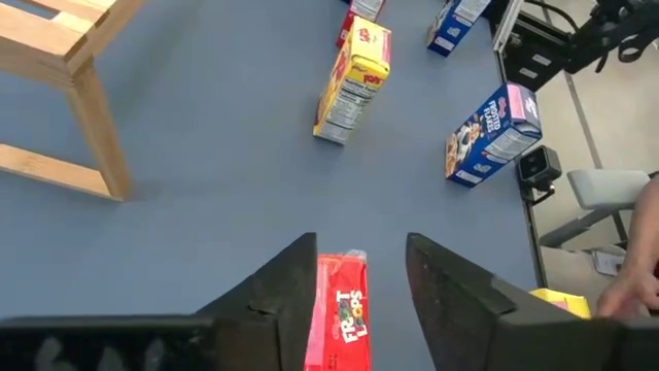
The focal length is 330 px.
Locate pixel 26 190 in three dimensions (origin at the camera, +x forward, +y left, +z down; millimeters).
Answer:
(276, 256, 1)

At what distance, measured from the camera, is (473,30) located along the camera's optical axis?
0.670 meters

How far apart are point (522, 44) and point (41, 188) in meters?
0.887

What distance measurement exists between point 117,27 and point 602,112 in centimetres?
321.4

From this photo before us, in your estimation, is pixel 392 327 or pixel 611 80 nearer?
pixel 392 327

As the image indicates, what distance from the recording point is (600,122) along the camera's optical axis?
2.423 meters

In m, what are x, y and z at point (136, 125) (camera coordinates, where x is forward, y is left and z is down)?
(0.331, 0.196, -0.063)

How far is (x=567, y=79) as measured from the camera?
8.345 feet

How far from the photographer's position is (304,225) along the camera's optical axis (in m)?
0.343

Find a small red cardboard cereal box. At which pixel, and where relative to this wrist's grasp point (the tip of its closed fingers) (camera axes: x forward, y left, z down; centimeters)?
[340, 315], offset (8.9, 0.5, 5.7)

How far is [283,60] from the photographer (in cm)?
44.6

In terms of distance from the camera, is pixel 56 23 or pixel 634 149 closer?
pixel 56 23

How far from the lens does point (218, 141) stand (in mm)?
354

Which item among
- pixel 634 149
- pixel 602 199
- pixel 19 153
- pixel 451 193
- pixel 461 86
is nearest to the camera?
pixel 19 153

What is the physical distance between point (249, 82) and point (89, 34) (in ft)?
0.793

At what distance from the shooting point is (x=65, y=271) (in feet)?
0.857

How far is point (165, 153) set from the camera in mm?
327

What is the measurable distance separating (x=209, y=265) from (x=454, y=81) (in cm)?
48.1
